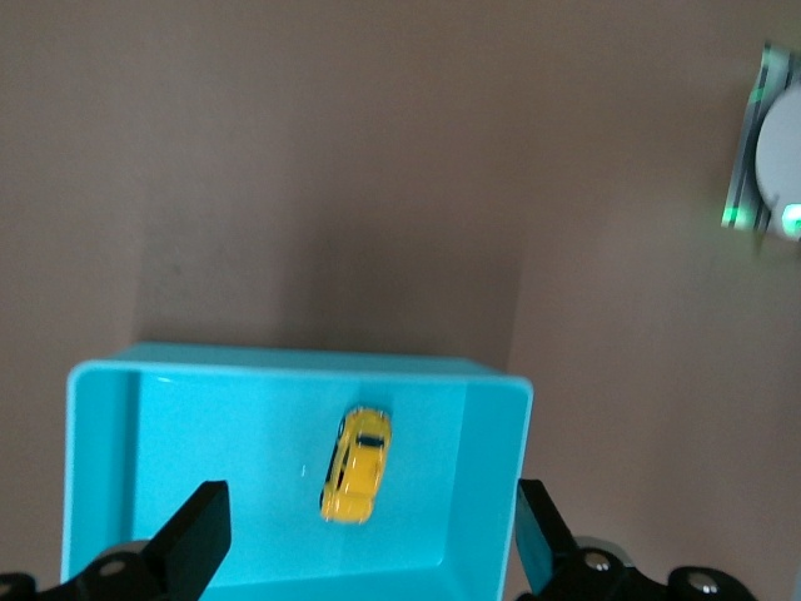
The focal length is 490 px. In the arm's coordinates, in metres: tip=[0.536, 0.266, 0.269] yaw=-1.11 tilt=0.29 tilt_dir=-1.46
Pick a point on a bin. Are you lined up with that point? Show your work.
Bin: pixel (301, 366)
Spot straight below the gripper: (309, 323)
Error right in the picture: about -0.013 m
Error up in the picture: about -0.013 m
Picture right, in the arm's axes = (cos(yaw), sin(yaw)) = (cos(-1.11), sin(-1.11)) = (0.445, -0.896)
Picture up, in the arm's axes = (-sin(yaw), cos(yaw)) = (0.896, 0.445)
Move = error right * picture right + error up * picture up = -0.013 * (0.445, -0.896) + (-0.013) * (0.896, 0.445) = (-0.017, 0.006) m
Goal = tip + move = (0.536, 0.266) + (-0.017, 0.006) = (0.519, 0.272) m
Length of the move = sqrt((-0.017)^2 + 0.006^2) = 0.018 m
Lined up (within 0.02 m)? 0.018 < 0.02, so yes
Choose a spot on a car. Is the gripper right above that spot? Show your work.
Car: pixel (356, 463)
Spot straight below the gripper: (309, 323)
Error right in the picture: about 0.028 m
Error up in the picture: about -0.114 m
Picture right, in the arm's axes = (cos(yaw), sin(yaw)) = (cos(-1.11), sin(-1.11)) = (0.445, -0.896)
Picture up, in the arm's axes = (-sin(yaw), cos(yaw)) = (0.896, 0.445)
Move = error right * picture right + error up * picture up = 0.028 * (0.445, -0.896) + (-0.114) * (0.896, 0.445) = (-0.090, -0.076) m
Goal = tip + move = (0.536, 0.266) + (-0.090, -0.076) = (0.446, 0.190) m
Length of the move = sqrt((-0.090)^2 + (-0.076)^2) = 0.118 m
Lined up (within 0.02 m)? 0.118 >= 0.02, so no
